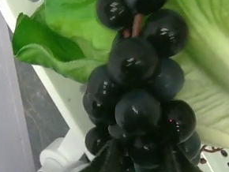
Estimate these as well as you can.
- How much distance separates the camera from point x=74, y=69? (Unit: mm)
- About 157 mm.
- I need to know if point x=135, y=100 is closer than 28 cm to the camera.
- Yes.
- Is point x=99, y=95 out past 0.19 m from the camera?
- No.
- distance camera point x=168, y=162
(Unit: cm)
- Estimated at 11.3 cm.
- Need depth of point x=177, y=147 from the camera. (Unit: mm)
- Approximately 123 mm.
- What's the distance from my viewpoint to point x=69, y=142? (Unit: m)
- Point x=69, y=142 sits about 0.349 m away.
